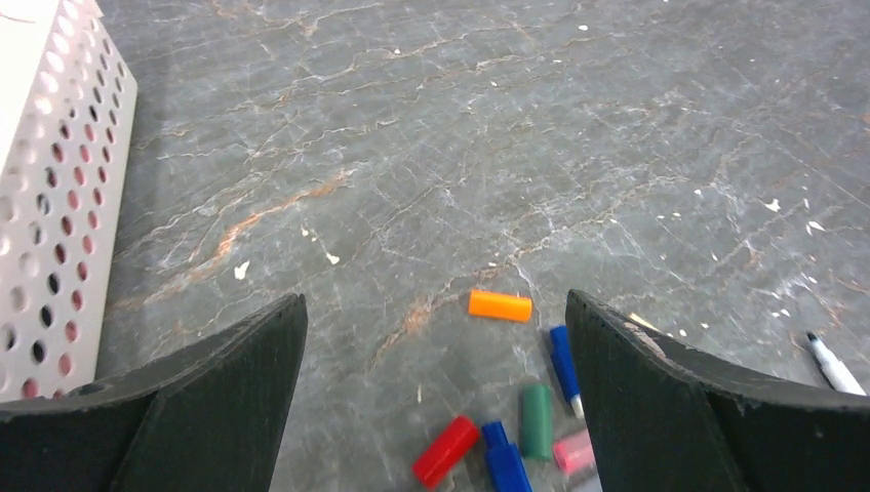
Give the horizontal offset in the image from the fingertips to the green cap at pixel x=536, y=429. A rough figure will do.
4 centimetres to the right
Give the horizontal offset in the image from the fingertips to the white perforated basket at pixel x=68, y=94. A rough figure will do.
18 centimetres to the left
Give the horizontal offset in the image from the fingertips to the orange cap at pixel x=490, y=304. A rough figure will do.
3 centimetres to the right
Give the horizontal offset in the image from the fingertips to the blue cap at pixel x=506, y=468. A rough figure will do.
3 centimetres to the right
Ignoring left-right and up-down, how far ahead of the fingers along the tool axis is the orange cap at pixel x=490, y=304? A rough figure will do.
4 centimetres
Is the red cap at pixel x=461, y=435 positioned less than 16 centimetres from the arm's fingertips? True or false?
true
